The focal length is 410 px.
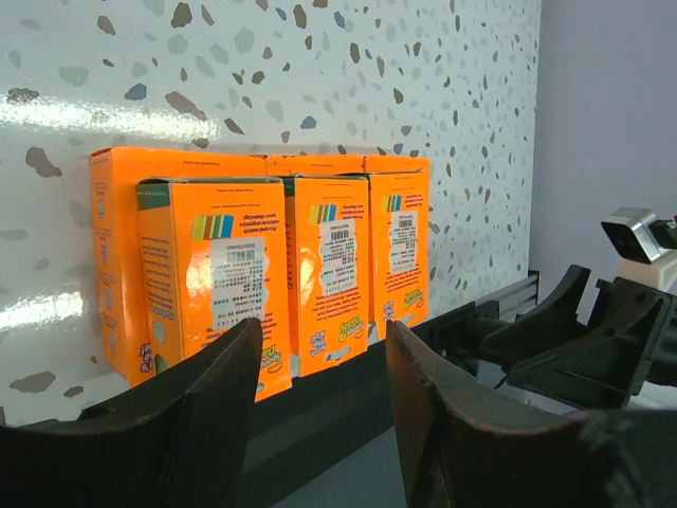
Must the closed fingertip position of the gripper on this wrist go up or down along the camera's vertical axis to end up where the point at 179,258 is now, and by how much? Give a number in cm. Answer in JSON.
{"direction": "up", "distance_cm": 2.4}

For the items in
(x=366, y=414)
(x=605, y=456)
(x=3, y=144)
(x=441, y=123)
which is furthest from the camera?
(x=441, y=123)

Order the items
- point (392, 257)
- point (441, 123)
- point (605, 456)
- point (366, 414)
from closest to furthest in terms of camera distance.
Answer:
point (605, 456), point (392, 257), point (366, 414), point (441, 123)

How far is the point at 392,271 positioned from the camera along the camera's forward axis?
0.332m

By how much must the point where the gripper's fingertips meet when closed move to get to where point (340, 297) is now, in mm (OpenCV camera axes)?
(4, 4, 140)

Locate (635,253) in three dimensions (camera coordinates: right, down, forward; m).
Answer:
(0.233, -0.003, 0.329)

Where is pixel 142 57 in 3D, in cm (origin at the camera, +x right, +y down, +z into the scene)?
(-13.2, -13.0, 26.5)

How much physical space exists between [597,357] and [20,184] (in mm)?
393

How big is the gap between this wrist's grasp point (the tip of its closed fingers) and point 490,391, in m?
0.074

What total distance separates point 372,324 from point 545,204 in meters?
0.611

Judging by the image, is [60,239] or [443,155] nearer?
[60,239]

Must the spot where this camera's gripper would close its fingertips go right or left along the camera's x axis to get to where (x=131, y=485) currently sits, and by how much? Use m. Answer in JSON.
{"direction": "left", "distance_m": 0.021}

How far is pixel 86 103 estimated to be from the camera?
0.804ft

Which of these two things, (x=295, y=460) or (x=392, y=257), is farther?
(x=295, y=460)

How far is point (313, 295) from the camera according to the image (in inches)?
10.62

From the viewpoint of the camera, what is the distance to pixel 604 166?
0.722 m

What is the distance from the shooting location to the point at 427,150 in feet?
1.683

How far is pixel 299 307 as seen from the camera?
263 millimetres

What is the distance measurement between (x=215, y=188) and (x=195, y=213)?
1.7 centimetres

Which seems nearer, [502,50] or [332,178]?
[332,178]

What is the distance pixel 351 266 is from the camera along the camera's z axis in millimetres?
293

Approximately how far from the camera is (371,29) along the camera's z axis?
418 millimetres

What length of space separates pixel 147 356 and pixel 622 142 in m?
0.790

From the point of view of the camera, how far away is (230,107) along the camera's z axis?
314 millimetres

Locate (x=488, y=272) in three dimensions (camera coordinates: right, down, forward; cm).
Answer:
(23.3, 2.5, 67.2)

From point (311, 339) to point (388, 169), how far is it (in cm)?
18.7

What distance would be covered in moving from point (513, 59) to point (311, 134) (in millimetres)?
473
